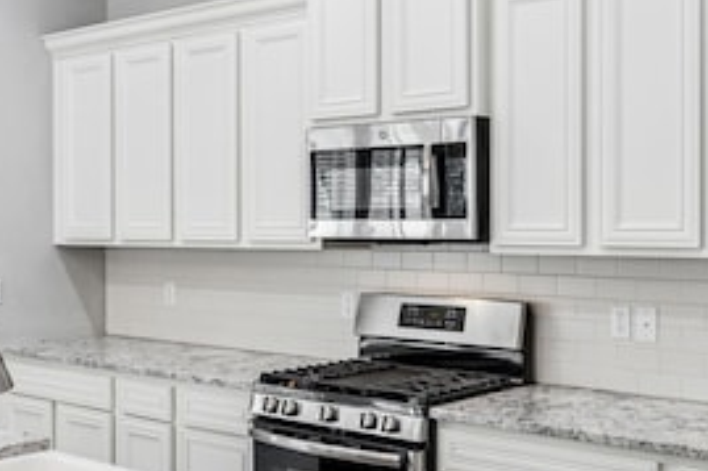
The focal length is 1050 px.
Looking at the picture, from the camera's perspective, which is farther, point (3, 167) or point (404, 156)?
point (3, 167)

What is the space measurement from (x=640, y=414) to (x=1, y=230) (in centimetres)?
316

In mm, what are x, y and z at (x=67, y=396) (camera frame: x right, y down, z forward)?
(-1230, 689, 4569)

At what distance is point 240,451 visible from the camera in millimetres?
3868

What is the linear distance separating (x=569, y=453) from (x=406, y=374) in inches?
33.6

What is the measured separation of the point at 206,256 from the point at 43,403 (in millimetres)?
961

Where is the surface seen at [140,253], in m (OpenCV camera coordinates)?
(-1.05, 0.09, 5.22)

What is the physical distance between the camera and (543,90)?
333 cm

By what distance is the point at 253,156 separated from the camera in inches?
168

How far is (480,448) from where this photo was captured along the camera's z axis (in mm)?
3148

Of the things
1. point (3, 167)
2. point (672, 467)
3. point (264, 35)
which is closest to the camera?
point (672, 467)

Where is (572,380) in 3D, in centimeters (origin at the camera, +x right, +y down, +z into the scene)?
(75, 50, 362)

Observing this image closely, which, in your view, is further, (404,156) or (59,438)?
(59,438)

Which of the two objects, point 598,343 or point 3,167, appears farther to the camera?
point 3,167

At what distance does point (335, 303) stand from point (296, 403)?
0.90 meters

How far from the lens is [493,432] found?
312 cm

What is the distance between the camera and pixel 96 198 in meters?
4.95

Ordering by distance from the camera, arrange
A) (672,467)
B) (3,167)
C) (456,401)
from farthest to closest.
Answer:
(3,167) → (456,401) → (672,467)

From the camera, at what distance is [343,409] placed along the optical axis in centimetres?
341

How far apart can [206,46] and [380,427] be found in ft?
6.31

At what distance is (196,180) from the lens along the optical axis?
14.7 feet

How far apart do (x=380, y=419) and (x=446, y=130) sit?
972mm

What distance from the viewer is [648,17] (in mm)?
3106
